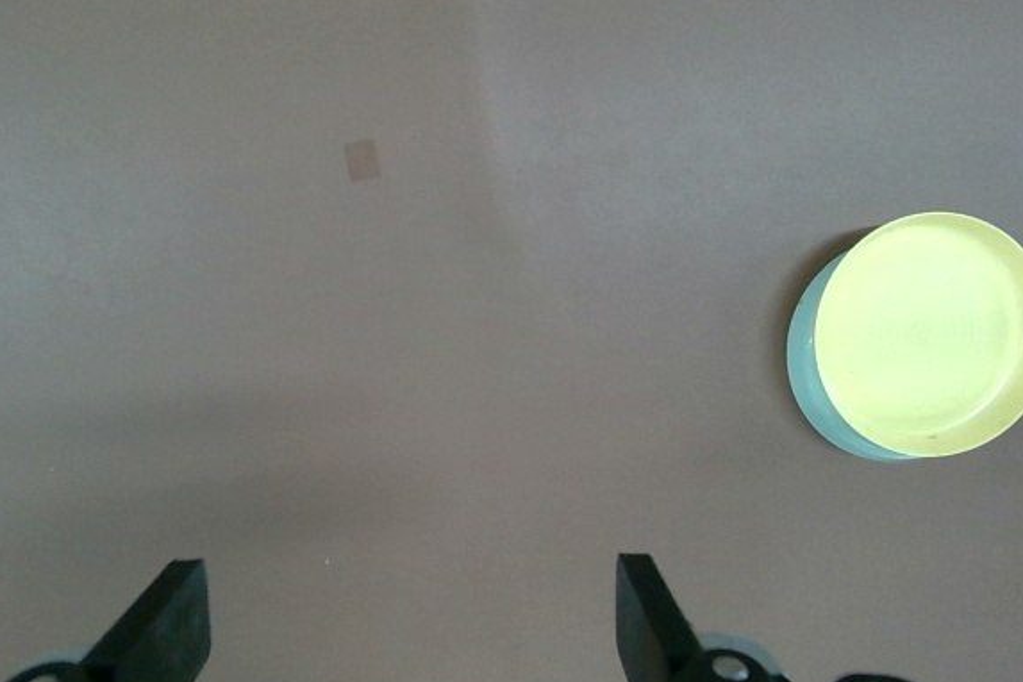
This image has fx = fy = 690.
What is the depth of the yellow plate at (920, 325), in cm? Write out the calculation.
True span: about 18.2 cm
Edges: (919, 215), (919, 454)
Apparent span = 454 - 215 = 239 px
Distance = focal length * true span / apparent span = 690 * 18.2 / 239 = 52.5 cm
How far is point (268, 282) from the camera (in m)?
0.534
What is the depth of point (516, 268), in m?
0.538
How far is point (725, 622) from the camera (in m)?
0.559
